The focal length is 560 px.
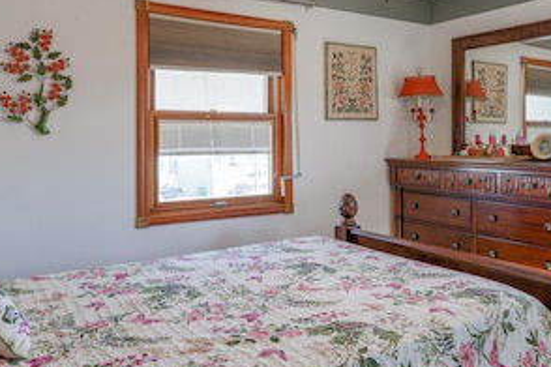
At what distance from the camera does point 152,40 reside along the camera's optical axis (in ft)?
11.1

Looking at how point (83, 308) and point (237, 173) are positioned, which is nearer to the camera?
point (83, 308)

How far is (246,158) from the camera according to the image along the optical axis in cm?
380

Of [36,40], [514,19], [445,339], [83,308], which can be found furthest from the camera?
[514,19]

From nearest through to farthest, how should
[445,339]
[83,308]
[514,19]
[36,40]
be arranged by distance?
[445,339] → [83,308] → [36,40] → [514,19]

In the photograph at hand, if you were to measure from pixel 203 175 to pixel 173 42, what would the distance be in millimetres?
848

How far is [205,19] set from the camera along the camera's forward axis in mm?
3514

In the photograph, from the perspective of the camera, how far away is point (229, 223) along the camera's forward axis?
3698 millimetres

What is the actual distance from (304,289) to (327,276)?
19cm

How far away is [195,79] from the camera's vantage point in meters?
3.61

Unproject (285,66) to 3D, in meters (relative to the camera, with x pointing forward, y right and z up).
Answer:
(3.79, 0.08, 0.81)

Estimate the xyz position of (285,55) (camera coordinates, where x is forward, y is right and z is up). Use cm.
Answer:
(379, 8, 89)

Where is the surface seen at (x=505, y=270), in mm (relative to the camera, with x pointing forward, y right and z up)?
(2065, 886, -335)

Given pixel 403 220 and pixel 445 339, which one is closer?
pixel 445 339

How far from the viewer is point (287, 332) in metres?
1.70

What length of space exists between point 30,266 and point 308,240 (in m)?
1.44

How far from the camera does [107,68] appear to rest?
129 inches

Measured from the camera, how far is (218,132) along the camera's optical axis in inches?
146

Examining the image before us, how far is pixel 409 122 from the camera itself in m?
4.38

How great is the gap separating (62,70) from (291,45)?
1436mm

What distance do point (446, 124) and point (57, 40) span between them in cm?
281

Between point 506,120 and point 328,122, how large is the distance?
50.6 inches

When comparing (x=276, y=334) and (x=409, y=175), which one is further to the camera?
(x=409, y=175)
